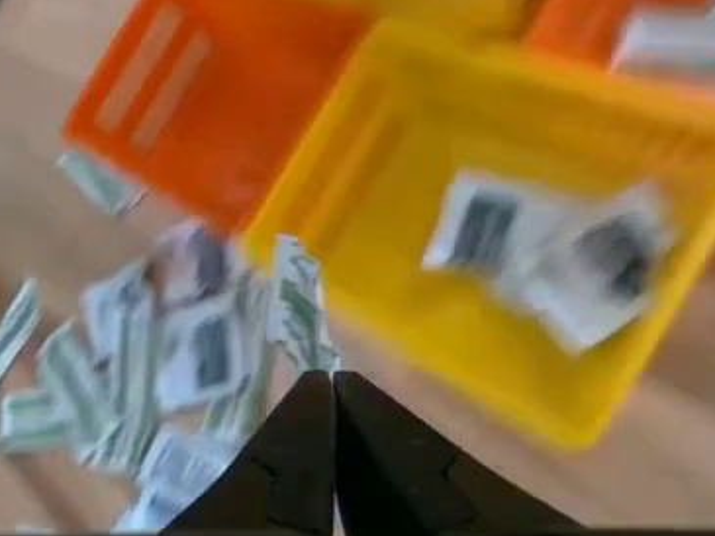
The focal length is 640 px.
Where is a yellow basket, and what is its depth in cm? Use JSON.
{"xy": [437, 108], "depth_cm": 28.5}
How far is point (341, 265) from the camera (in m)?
0.298
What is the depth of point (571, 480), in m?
0.229
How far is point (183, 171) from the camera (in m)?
0.369
